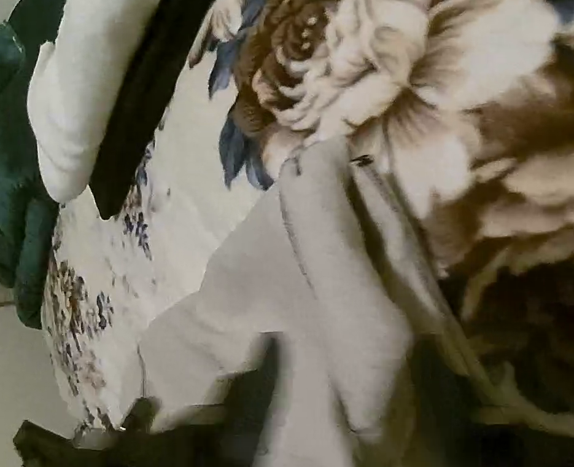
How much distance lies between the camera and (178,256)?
345 mm

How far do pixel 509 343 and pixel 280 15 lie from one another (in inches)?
9.33

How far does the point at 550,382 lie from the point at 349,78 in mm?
180

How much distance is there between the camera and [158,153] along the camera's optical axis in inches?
14.45

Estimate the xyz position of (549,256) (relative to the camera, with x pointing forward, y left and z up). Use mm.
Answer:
(122, -103, -9)

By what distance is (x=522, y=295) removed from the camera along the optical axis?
132 millimetres

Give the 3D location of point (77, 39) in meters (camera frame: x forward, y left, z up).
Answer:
(0.304, 0.221, 0.195)

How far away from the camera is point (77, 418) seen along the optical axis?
1.044 m

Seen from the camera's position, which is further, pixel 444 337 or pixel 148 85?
pixel 148 85

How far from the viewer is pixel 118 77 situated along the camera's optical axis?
1.105ft

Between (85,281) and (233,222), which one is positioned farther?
(85,281)

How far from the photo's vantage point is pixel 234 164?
268 mm

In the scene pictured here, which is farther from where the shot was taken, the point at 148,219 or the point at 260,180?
the point at 148,219

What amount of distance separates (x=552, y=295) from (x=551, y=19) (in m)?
0.116

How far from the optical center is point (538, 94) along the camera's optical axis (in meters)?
0.119

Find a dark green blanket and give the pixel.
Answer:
(8,160)

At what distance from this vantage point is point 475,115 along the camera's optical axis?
14.1 centimetres

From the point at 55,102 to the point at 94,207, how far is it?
0.746 ft
